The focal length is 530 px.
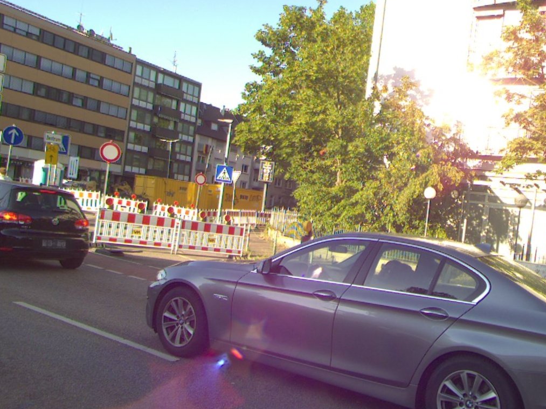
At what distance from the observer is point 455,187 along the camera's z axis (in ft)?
65.1

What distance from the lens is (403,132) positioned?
17497mm

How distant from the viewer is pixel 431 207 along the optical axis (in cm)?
1774

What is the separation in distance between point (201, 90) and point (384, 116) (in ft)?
217

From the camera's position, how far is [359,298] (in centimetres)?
420

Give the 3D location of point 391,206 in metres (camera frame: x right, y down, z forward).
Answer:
(3.92, 0.07, 17.17)

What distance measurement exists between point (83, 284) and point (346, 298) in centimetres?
631

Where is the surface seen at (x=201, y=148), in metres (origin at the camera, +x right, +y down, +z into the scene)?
(-10.16, -8.00, 81.70)

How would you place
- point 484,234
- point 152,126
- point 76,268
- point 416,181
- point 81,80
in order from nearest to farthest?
1. point 76,268
2. point 416,181
3. point 484,234
4. point 81,80
5. point 152,126

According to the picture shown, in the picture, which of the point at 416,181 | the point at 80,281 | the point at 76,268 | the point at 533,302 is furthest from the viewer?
the point at 416,181

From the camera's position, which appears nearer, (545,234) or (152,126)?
(545,234)

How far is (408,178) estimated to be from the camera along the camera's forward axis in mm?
18317

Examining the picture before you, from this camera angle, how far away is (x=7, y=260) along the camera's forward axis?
9.85m

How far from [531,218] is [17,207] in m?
14.1

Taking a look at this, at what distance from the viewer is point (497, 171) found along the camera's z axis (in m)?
16.1

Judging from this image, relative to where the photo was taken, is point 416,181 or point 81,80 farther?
point 81,80

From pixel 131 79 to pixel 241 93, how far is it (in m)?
50.2

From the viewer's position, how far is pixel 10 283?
8.66 metres

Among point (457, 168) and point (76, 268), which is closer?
point (76, 268)

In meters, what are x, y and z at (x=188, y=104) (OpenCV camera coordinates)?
(-11.73, -13.87, 80.34)

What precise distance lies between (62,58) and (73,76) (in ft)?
7.16

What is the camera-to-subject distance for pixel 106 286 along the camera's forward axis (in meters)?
9.37

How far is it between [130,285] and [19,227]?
198cm
